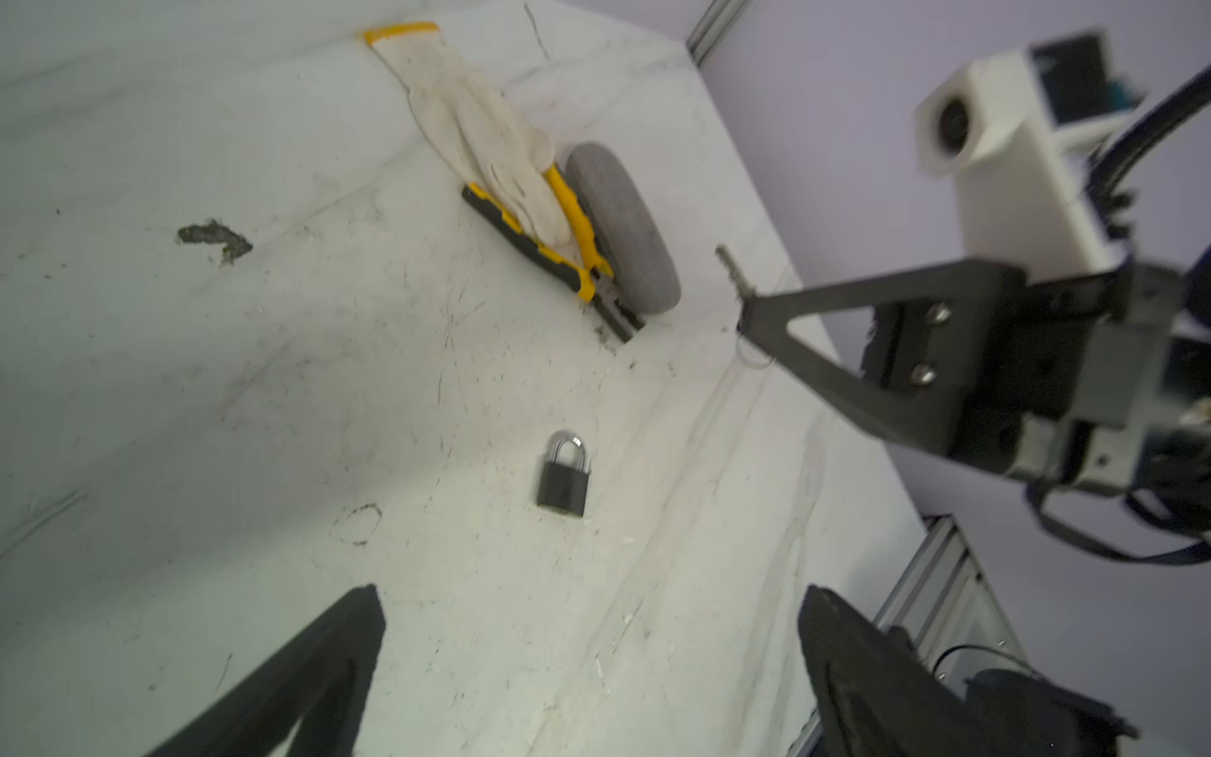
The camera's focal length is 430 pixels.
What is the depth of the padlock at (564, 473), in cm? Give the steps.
True size: about 5.4 cm
Edge pixels: (559, 511), (571, 433)
Size in the image = sqrt((571 - 559)^2 + (511 - 433)^2) = 79 px
Distance from the camera = focal length * true size / size in the image = 430 * 5.4 / 79 = 29.4 cm
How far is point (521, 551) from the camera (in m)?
0.27
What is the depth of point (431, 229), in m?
0.31
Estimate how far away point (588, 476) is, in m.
0.30
